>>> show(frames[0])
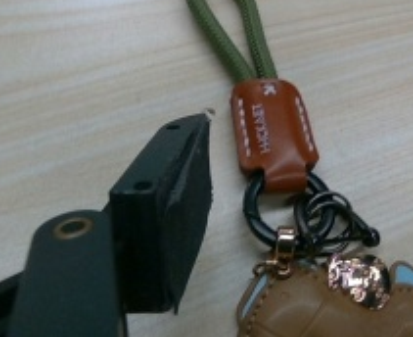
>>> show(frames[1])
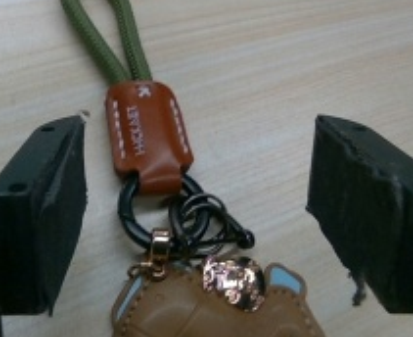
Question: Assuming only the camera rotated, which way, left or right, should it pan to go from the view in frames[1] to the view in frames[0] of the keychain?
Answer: left

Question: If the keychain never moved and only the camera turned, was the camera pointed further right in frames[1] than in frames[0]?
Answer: yes

